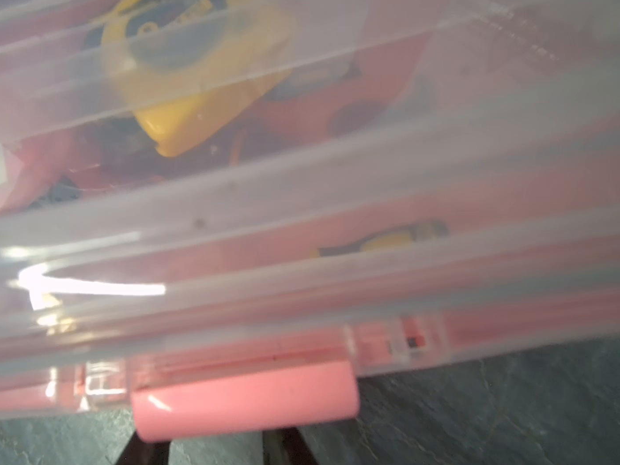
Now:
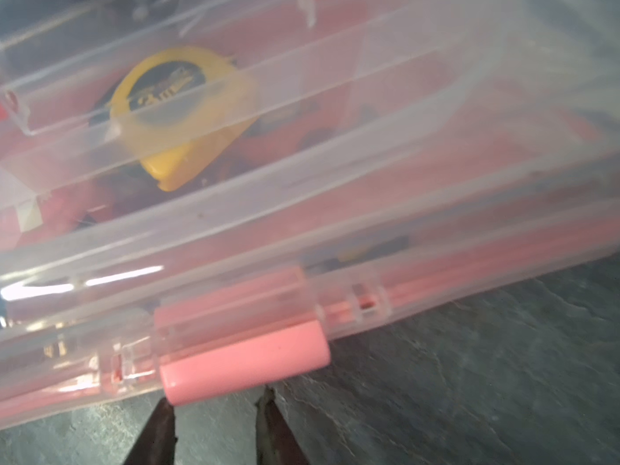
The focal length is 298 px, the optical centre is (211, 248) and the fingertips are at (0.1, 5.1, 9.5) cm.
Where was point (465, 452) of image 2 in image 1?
out of view
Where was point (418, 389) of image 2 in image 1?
[456, 393]
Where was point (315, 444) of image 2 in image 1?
[333, 442]
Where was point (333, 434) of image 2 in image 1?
[354, 433]
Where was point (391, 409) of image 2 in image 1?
[422, 411]
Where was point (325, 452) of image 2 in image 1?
[343, 451]
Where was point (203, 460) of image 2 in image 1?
[206, 447]
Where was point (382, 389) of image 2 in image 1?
[414, 389]
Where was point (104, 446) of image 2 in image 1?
[97, 422]
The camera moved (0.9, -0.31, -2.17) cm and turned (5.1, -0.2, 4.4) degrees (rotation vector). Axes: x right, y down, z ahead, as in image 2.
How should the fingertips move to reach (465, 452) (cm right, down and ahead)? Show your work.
Match in image 1: out of view, so can't triangulate
Depth ≈ 12.8 cm
Right of the camera ≈ 11.0 cm
Down from the camera ≈ 8.2 cm
Offset = (right, down, depth) - fingertips = (11.0, 8.2, 12.8) - (0.1, 5.1, 9.5) = (10.9, 3.1, 3.3) cm
Would closing now pinch that exact spot? no
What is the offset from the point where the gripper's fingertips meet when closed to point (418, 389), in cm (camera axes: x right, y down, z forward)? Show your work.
Match in image 1: (456, 393)
Lens distortion: small
Without the rotation = (456, 393) rotated by (-5.1, 0.2, -4.4) degrees = (481, 407)
Shift in x = 481 - 418 = 63 px
Pixels from centre = 481 - 211 = 270 px
Depth = (focal length * move right - pixels from centre * move ahead) / shift = (298 * 0.9 - 270 * (-2.17)) / 63 = (268.2 - (-585.9)) / 63 = 854.1 / 63 = 13.6 cm
Right of the camera ≈ 9.5 cm
Down from the camera ≈ 6.0 cm
Offset = (right, down, depth) - fingertips = (9.5, 6.0, 13.6) - (0.1, 5.1, 9.5) = (9.4, 0.9, 4.1) cm
Would closing now pinch that exact spot? no
